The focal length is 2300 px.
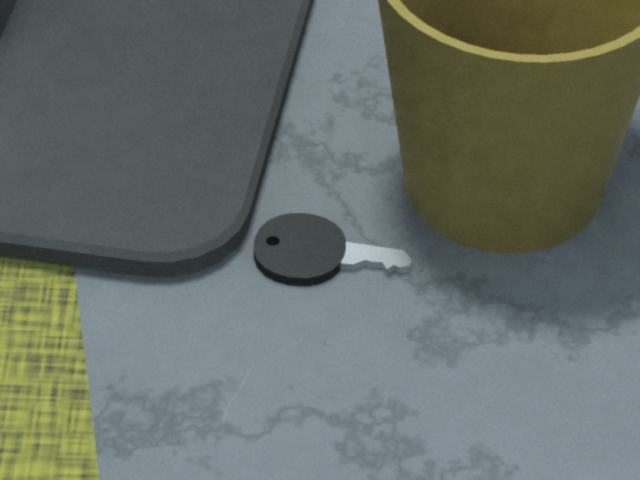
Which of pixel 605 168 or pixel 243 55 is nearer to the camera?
pixel 605 168

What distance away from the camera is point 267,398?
2.046 ft

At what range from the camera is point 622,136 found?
0.650 meters

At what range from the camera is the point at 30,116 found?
68.9 cm

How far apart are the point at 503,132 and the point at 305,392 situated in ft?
0.291

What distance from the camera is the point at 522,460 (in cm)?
61.0

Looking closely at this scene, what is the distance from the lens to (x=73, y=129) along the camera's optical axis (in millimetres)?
685

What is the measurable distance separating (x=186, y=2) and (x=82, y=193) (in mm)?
93

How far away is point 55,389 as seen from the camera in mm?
625

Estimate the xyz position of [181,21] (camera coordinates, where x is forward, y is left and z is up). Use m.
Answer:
(0.722, 0.043, 0.069)

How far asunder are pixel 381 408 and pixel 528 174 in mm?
77

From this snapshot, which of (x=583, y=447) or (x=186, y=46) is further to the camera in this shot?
(x=186, y=46)

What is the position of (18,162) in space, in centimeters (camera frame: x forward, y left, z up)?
(67.4, 8.8, 2.3)

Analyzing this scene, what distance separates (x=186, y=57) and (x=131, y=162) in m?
0.050

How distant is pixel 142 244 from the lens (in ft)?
2.136

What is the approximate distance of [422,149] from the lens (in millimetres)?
647

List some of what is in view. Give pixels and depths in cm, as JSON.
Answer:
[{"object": "key", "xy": [316, 251], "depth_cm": 65.9}]
